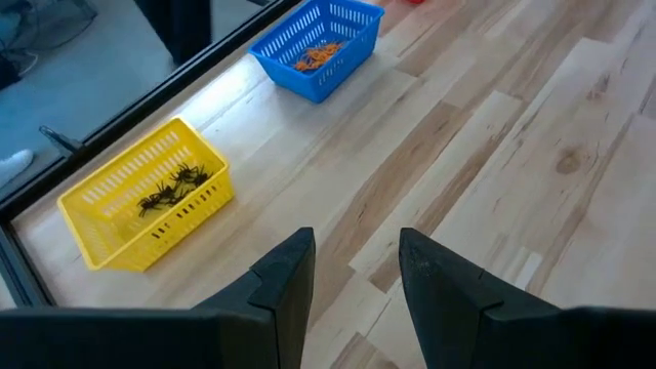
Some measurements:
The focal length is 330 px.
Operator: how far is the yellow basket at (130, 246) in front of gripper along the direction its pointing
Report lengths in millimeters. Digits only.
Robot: 167
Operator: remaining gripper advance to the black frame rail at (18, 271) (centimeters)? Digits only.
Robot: 19.8
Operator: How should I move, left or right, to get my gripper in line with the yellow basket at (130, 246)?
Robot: left
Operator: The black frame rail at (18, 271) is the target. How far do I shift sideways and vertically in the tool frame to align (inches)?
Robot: 13.4 left / 5.8 down
